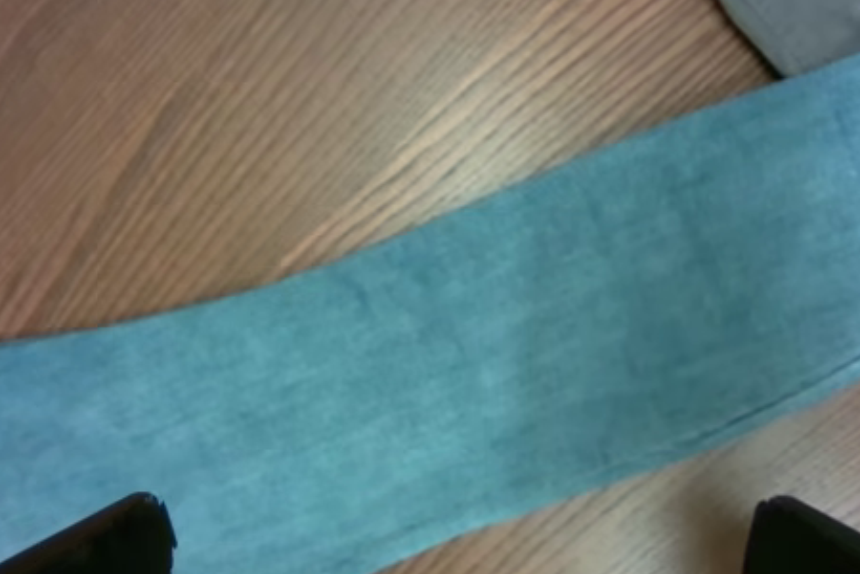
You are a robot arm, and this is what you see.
> Which way to the grey cloth at <818, 8> from the tool tip, left or right? Tell me briefly.
Should be right.
> how about the grey cloth at <818, 8>, up or down from the gripper axis in the gripper cam? Answer in a sentence.
Go up to aim at the grey cloth at <818, 8>.
> Along the gripper's pointing direction, how far is the fingertip plane from the grey cloth at <818, 8>? Roughly is fine. Tell me briefly.
Approximately 25cm.
